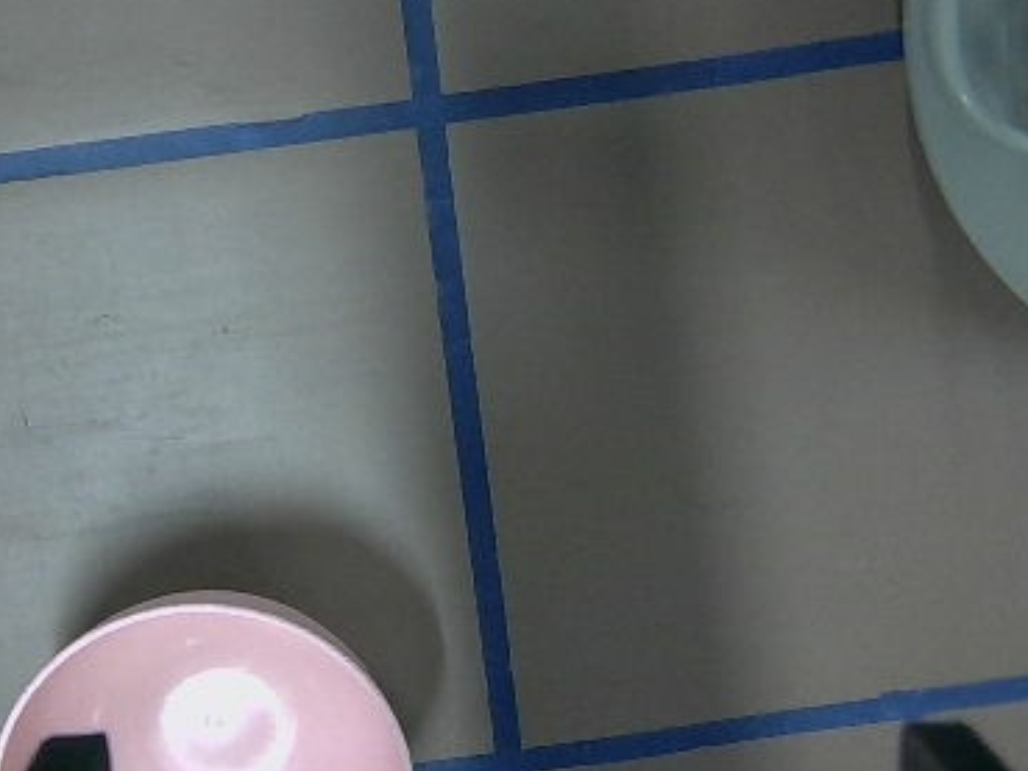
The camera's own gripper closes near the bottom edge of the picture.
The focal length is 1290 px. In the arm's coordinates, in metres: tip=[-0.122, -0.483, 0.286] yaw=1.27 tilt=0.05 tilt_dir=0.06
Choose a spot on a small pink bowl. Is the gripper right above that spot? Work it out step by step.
Small pink bowl: at (260, 758)
Where the gripper would land: (415, 335)
Offset right in the image ≈ -0.057 m
Offset up in the image ≈ -0.152 m
Image right, in the arm's axes = (cos(yaw), sin(yaw)) = (cos(1.27), sin(1.27)) = (0.296, 0.955)
Image up, in the arm's axes = (-sin(yaw), cos(yaw)) = (-0.955, 0.296)
Move = offset right × image right + offset up × image up = -0.057 × (0.296, 0.955) + (-0.152) × (-0.955, 0.296) = (0.128, -0.099) m
Target = tip + move = (-0.122, -0.483) + (0.128, -0.099) = (0.006, -0.582) m
Length of the move = √(0.128² + (-0.099)²) = 0.162 m
Lined up (within 0.02 m)? 0.162 ≥ 0.02, so no
